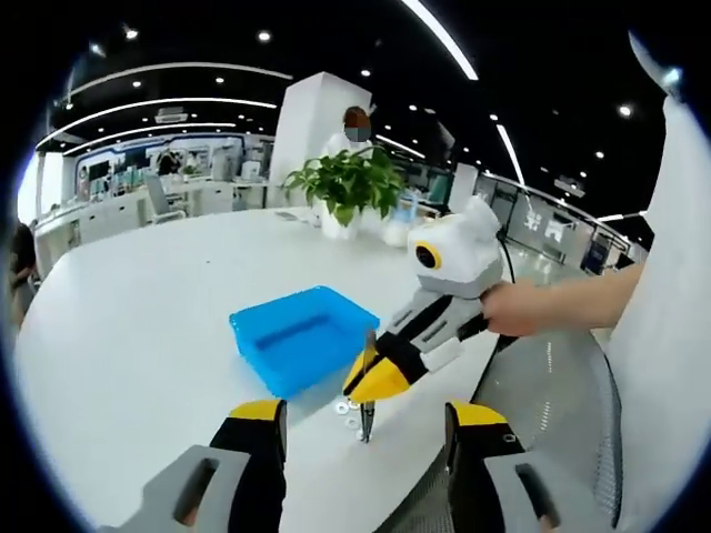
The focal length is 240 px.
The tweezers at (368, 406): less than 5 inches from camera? Nope.
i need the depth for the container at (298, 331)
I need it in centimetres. 33.6 centimetres.
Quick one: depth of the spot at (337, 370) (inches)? 11.4 inches.
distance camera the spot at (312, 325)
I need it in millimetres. 356 millimetres.
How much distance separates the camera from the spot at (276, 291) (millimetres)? 427 millimetres.
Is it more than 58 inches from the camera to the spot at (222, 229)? Nope.
